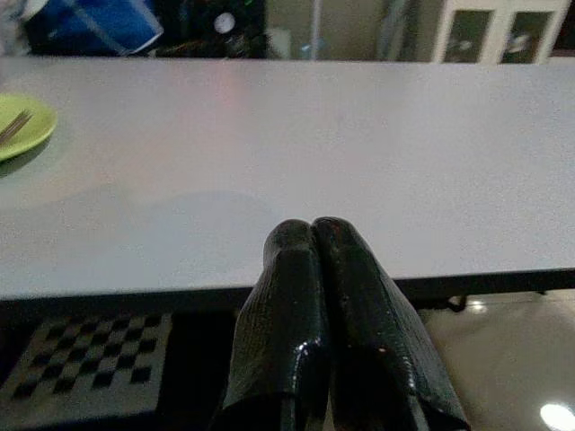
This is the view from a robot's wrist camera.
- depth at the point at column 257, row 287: 2.8 inches
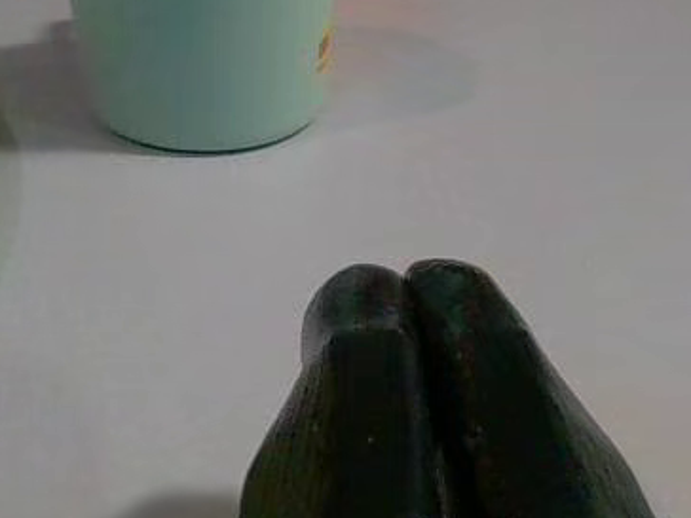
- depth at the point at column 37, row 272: 6.9 inches
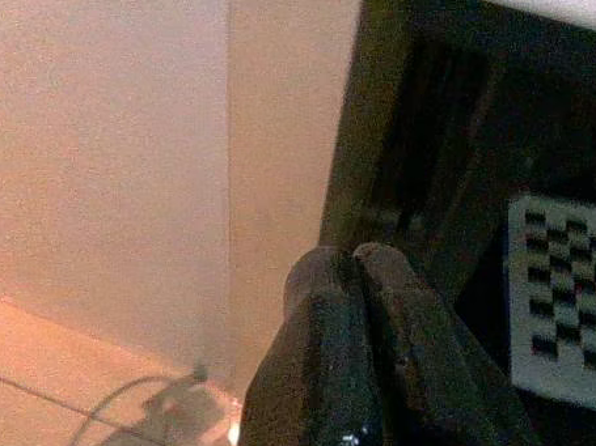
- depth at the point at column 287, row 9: 14.4 inches
